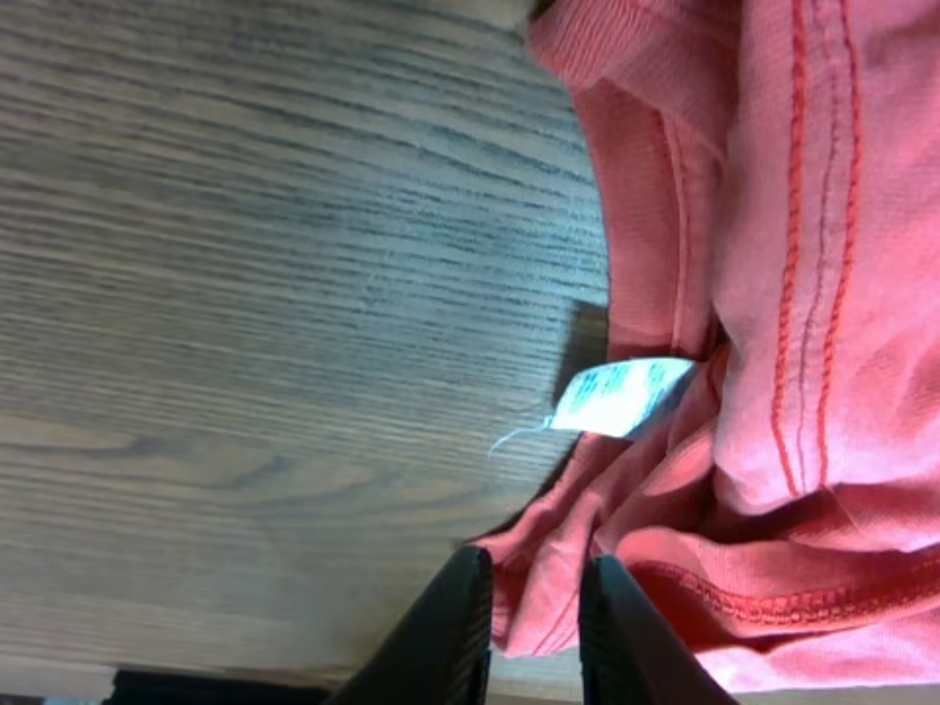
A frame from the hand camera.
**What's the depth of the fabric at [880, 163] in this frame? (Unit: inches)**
3.5 inches

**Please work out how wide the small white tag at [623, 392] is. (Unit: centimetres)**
2.9 centimetres

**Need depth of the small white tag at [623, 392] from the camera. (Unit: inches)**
6.0 inches

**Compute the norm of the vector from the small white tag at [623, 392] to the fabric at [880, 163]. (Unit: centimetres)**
7.9 centimetres

